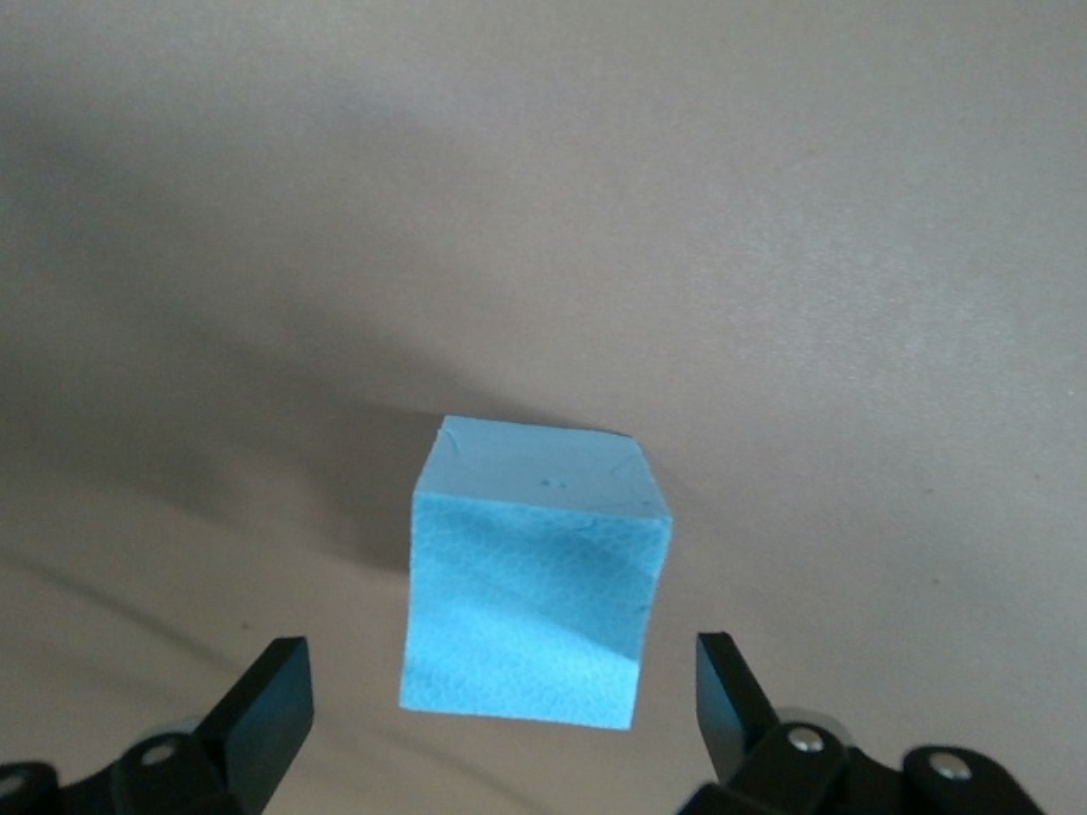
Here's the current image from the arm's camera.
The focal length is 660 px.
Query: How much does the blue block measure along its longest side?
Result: approximately 7.6 cm
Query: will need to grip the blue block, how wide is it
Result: approximately 5.4 cm
